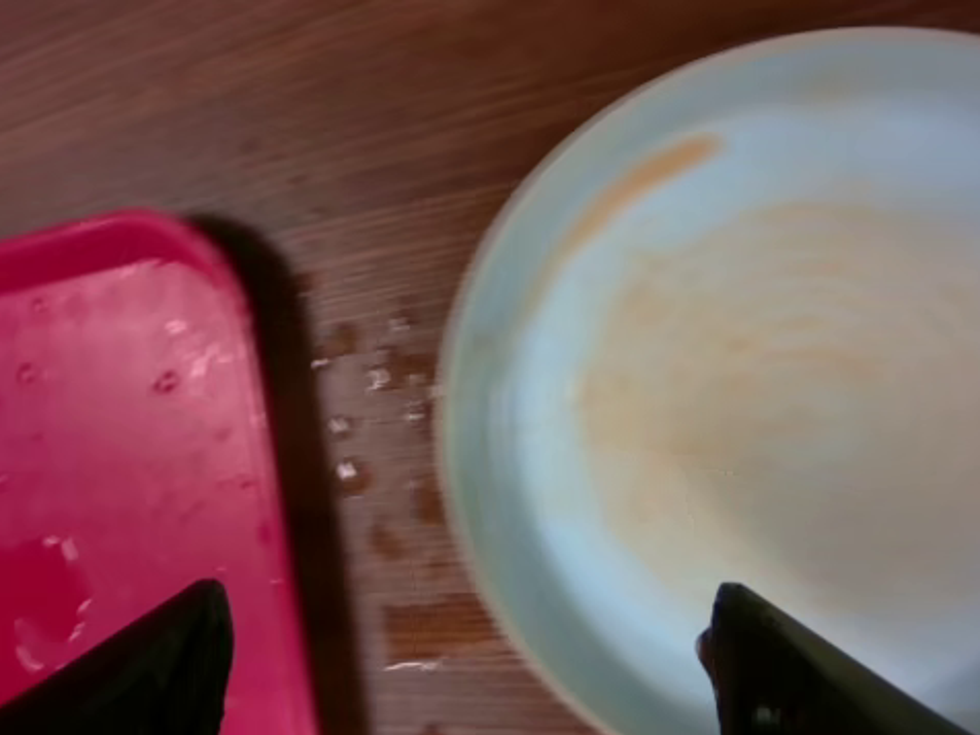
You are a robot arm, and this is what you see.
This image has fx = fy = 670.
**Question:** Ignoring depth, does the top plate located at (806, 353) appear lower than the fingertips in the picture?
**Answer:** no

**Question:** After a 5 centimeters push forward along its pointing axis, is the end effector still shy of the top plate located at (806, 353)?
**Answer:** yes

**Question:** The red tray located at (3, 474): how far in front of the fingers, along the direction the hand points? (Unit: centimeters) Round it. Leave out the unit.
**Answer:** 15

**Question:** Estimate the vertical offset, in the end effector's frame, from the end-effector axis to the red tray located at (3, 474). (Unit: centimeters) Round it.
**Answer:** down 8

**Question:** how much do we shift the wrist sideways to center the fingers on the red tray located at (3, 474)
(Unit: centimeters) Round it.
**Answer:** left 19

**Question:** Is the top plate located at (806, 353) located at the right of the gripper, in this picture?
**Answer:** yes

